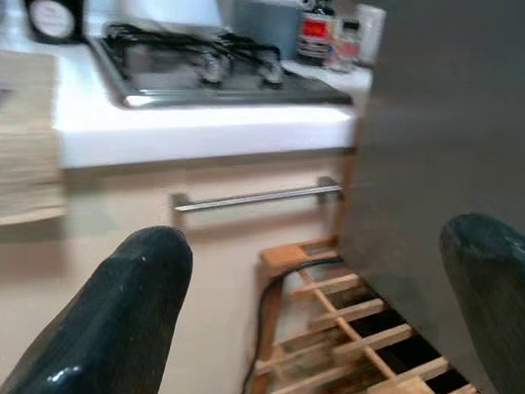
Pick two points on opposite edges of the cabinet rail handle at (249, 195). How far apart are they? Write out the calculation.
True size: about 19.3 cm
Edge pixels: (173, 204), (341, 186)
Apparent size = sqrt((341 - 173)^2 + (204 - 186)^2) = 169 px
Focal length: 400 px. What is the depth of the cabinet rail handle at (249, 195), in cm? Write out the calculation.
Depth = focal length * true size / apparent size = 400 * 19.3 / 169 = 45.7 cm
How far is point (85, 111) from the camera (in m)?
0.36
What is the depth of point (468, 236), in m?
0.09
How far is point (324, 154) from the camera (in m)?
0.45
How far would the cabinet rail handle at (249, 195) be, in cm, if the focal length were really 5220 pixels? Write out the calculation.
Depth = focal length * true size / apparent size = 5220 * 19.3 / 169 = 596.1 cm
